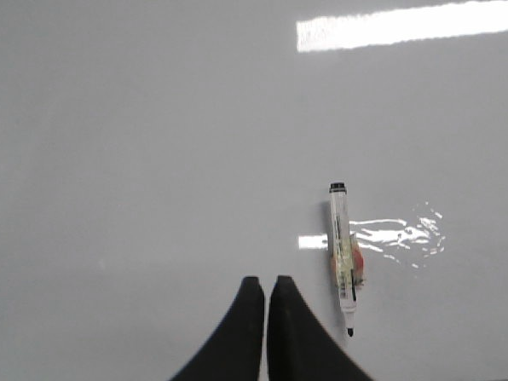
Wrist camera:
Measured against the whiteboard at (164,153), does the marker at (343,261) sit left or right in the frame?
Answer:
right
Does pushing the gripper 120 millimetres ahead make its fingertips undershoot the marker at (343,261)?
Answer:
yes
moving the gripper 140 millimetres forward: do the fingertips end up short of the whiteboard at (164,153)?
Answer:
yes
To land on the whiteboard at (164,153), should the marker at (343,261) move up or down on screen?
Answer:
up
